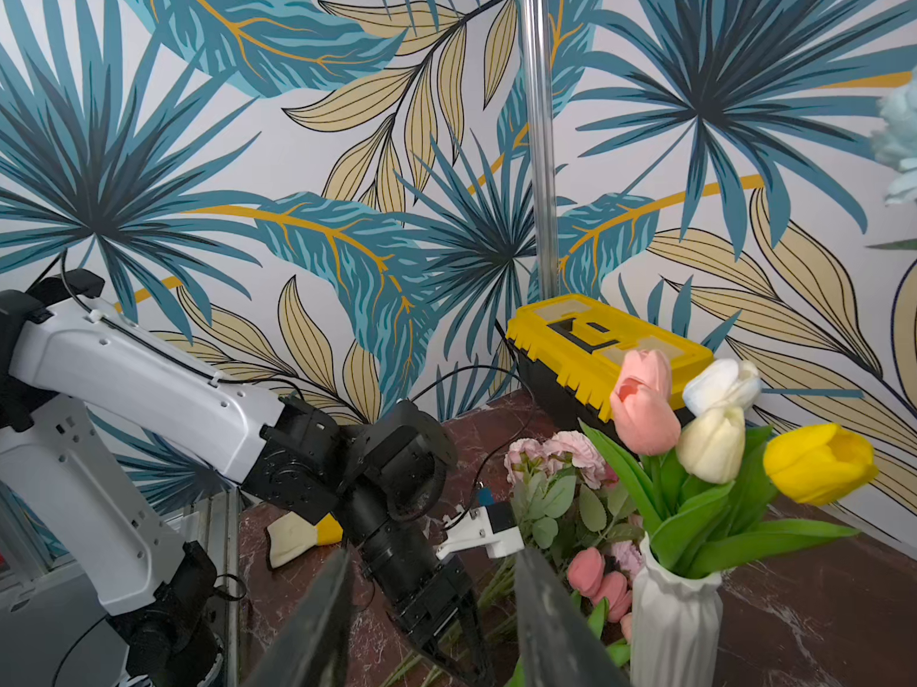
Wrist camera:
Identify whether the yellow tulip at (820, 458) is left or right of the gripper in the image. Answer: Right, as far as I can tell.
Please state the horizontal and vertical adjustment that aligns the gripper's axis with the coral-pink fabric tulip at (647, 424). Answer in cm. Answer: Move 12.1 cm to the right and 5.2 cm down.
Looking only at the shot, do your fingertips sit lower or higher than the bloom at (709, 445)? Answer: In the shot, the fingertips appear lower than the bloom at (709, 445).
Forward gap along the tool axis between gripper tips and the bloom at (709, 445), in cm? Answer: Approximately 11.7 cm.
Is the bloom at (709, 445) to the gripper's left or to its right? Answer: The bloom at (709, 445)? right.
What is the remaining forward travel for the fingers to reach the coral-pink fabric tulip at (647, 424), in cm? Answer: Still 12.1 cm.
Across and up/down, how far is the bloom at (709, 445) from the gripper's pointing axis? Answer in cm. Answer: In the gripper's frame, pointing the fingers straight at the bloom at (709, 445) calls for a shift of 15.8 cm to the right and 6.3 cm down.
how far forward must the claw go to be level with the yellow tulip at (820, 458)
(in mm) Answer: Approx. 87 mm.
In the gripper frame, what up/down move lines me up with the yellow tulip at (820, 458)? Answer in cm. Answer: For the arm to point straight at the yellow tulip at (820, 458), its up/down shift in the gripper's frame is 4.5 cm down.
